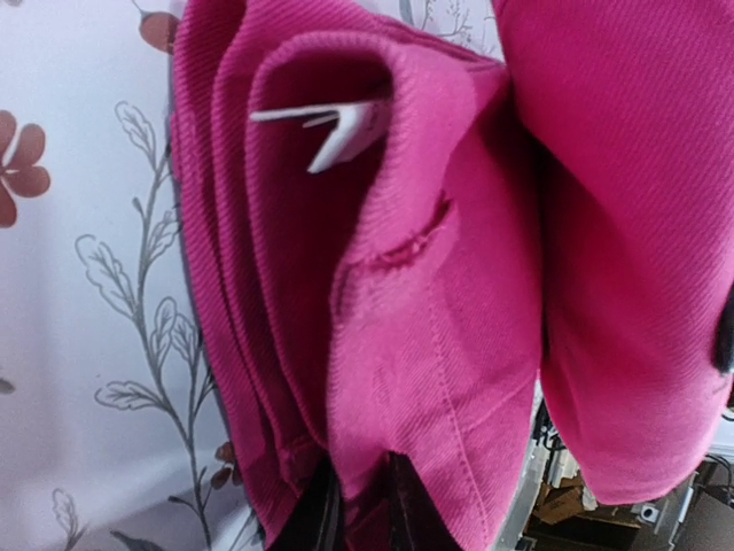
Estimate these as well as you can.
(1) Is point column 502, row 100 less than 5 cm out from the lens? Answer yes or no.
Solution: No
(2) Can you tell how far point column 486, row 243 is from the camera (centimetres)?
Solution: 10.9 cm
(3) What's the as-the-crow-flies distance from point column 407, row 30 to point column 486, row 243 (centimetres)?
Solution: 8.0 cm
